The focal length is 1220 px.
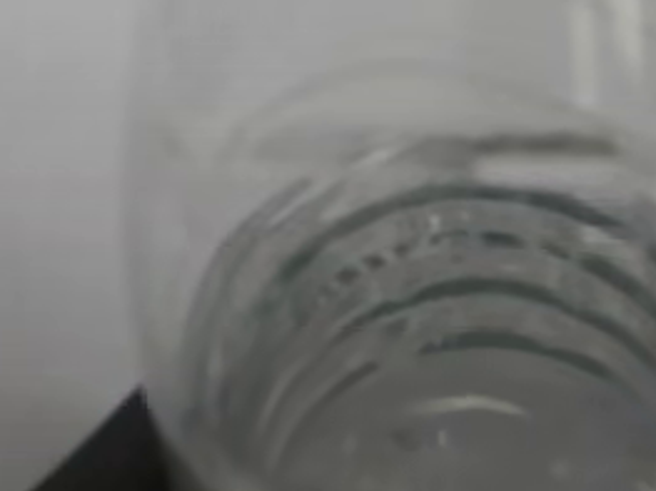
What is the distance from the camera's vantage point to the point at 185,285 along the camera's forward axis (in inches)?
9.01

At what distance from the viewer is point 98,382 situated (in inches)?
8.28

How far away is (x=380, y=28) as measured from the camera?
281 mm

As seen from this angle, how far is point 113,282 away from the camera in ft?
0.744

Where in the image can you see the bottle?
(507,255)

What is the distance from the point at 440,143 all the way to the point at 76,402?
8.9 cm

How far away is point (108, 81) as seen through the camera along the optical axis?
0.264m

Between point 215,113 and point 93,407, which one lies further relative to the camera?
point 215,113

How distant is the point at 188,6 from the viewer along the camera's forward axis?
0.290 meters

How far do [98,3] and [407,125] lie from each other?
0.079 meters

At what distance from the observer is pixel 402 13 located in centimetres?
28.4

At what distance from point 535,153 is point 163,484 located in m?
0.162

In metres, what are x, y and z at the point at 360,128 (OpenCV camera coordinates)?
(0.007, -0.024, 0.257)

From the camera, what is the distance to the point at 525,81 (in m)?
0.264

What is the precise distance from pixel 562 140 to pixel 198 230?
76mm

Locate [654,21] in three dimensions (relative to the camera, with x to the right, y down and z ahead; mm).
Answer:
(76, -52, 276)

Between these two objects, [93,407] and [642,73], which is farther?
[642,73]
